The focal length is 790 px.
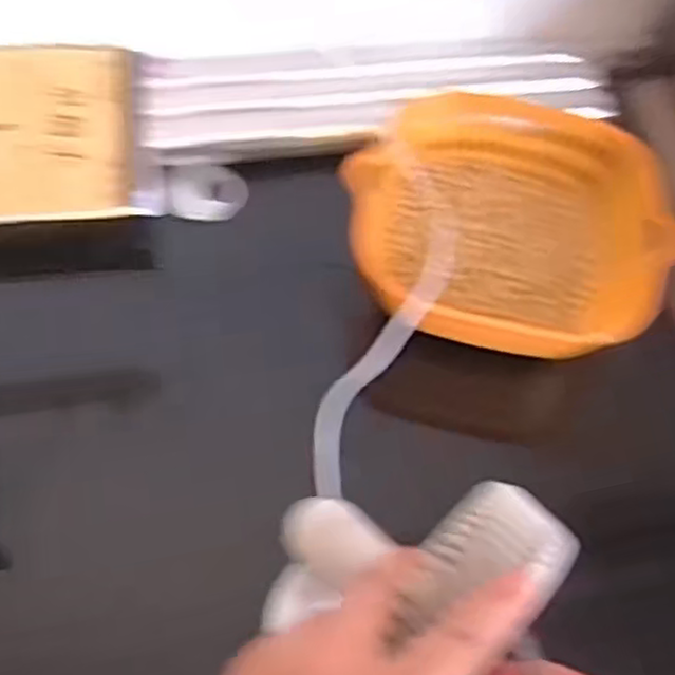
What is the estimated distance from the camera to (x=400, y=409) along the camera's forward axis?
689mm

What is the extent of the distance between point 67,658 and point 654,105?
2.145 feet

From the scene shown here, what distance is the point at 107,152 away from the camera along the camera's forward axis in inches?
22.93

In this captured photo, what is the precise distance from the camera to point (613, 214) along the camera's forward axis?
1.826 feet

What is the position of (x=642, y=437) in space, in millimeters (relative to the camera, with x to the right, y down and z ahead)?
(231, 76, 593)

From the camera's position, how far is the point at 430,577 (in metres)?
0.292

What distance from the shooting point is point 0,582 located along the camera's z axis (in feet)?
2.045

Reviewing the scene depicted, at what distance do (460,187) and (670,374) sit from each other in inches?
8.25

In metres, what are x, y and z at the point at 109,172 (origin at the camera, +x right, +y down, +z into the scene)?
(-0.163, -0.118, 0.573)

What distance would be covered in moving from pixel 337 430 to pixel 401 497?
0.132 metres

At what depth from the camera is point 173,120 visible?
69.8cm

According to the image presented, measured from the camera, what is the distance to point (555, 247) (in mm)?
599

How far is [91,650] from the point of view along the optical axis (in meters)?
0.639

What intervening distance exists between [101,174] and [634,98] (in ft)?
1.443

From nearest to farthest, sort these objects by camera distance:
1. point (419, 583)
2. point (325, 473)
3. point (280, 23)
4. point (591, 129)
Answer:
point (419, 583) < point (325, 473) < point (591, 129) < point (280, 23)

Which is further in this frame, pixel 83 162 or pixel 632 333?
pixel 83 162

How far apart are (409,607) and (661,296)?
12.53 inches

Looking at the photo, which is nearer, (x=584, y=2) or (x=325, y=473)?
(x=325, y=473)

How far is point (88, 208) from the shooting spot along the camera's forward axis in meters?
0.580

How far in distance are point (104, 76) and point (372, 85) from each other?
0.743 ft

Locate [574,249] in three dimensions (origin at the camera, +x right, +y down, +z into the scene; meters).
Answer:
(0.175, -0.065, 0.584)

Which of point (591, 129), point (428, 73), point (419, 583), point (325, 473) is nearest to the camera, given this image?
point (419, 583)
